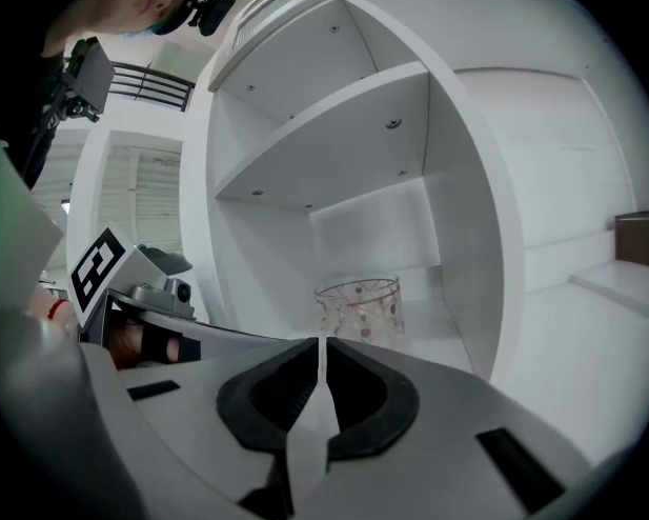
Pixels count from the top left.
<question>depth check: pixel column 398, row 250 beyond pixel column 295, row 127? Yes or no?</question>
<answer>yes</answer>
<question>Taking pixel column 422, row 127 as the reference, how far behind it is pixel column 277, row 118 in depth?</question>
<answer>approx. 18.2 cm</answer>
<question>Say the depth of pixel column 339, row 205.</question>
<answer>approx. 36.3 cm</answer>
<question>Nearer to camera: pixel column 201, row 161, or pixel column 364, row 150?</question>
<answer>pixel column 364, row 150</answer>
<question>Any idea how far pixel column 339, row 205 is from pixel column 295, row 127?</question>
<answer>approx. 26.1 cm</answer>
